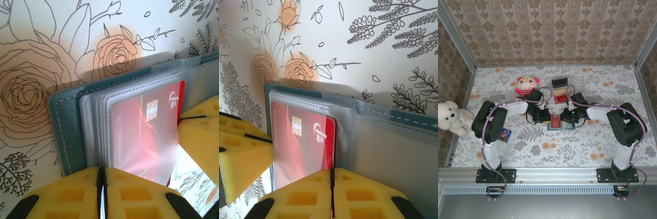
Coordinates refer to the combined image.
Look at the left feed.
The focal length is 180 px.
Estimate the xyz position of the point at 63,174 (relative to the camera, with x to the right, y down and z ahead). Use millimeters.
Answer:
(-23, 32, 87)

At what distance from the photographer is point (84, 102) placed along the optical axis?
0.245 feet

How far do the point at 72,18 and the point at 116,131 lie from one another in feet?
0.17

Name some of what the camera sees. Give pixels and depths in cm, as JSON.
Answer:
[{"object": "card holder", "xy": [67, 123], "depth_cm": 7.6}]

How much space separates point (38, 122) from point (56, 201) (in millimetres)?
30

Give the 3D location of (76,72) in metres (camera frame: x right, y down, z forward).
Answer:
(-0.014, -0.015, 0.074)

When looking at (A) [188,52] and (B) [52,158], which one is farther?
(A) [188,52]

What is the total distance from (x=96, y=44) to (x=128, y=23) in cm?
1.9

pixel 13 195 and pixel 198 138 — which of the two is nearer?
pixel 13 195

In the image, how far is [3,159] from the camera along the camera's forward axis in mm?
67

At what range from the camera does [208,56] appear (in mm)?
129

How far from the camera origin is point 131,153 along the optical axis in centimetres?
9.5

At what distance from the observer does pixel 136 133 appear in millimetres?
93

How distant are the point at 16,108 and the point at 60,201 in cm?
3.7

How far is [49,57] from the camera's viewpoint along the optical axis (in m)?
0.07

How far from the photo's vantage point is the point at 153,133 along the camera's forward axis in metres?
0.10

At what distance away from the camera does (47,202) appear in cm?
5.8
